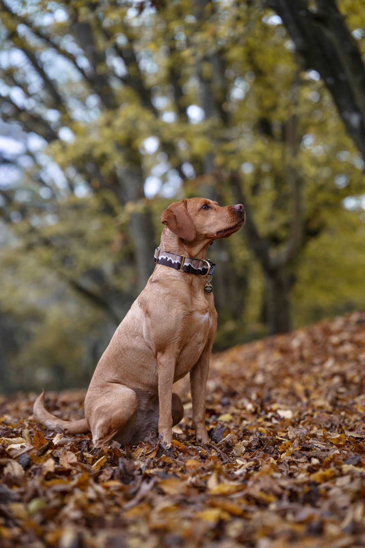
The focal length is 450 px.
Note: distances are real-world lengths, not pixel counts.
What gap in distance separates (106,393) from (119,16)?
568 centimetres

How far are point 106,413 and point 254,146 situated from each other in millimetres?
7845

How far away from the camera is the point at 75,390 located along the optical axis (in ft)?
39.5

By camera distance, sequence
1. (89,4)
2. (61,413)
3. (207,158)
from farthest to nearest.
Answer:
(207,158), (89,4), (61,413)

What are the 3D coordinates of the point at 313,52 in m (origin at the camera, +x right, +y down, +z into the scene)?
(1.86, -3.14, 6.34)

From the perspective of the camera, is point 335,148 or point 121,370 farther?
point 335,148

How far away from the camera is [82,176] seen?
14.0 metres

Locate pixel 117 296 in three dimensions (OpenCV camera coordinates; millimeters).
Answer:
(-2246, 779, 15367)

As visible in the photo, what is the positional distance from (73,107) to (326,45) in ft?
36.8

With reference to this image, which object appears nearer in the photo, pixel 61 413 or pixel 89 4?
pixel 61 413

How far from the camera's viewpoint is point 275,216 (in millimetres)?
15156

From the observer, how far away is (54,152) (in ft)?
34.1

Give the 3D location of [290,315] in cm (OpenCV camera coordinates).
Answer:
(349, 134, 1434)

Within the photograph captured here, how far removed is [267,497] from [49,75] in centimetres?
1411

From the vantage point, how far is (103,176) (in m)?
12.8

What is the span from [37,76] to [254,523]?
13539 mm

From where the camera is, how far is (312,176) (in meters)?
13.6

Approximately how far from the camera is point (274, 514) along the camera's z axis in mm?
2363

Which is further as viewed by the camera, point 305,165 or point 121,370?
point 305,165

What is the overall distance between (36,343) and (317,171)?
649 inches

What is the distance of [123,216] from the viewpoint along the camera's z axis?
11.4m

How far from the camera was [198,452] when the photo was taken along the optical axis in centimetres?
362

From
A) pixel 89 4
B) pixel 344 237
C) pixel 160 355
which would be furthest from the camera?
pixel 344 237
